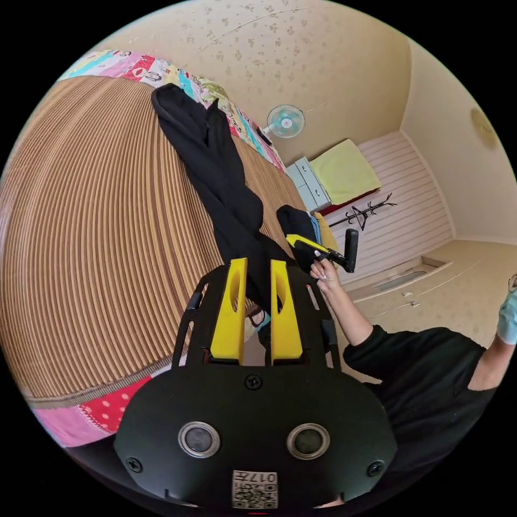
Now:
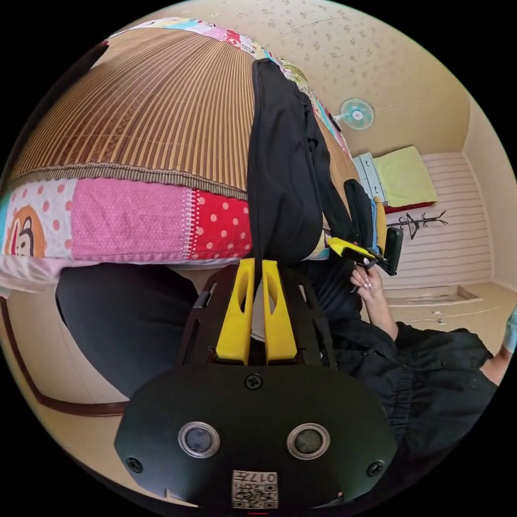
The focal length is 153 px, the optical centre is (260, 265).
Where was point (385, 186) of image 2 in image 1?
[325, 186]
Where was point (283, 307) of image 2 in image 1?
moved
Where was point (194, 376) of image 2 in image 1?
on the gripper
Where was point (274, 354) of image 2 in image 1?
on the gripper
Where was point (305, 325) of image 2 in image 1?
on the gripper
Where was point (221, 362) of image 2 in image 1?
on the gripper
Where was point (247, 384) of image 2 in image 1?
on the gripper
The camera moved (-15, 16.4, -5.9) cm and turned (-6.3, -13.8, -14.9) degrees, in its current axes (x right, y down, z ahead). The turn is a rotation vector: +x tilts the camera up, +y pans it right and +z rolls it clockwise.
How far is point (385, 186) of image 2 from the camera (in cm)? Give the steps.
Same point in image 1: (325, 186)
Lens distortion: too large to triangulate
Depth ≈ 182.8 cm
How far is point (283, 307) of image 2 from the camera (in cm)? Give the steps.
Same point in image 1: it moved, so can't triangulate
Depth ≈ 8.4 cm
